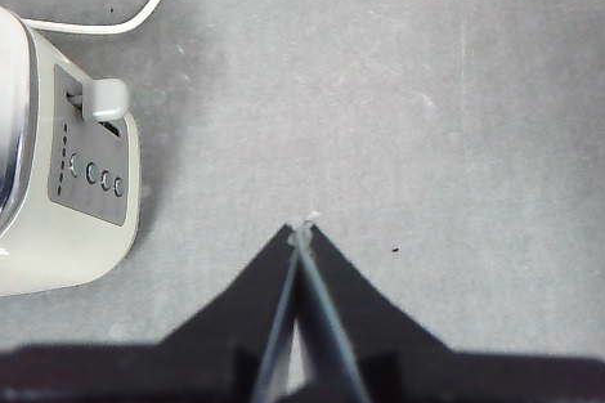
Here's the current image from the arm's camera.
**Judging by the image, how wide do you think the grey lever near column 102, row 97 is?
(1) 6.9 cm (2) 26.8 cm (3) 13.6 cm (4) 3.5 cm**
4

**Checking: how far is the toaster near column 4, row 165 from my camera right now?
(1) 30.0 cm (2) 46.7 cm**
1

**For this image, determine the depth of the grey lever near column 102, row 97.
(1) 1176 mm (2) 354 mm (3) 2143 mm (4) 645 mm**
2

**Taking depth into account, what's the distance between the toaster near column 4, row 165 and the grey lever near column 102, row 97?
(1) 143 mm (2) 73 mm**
2

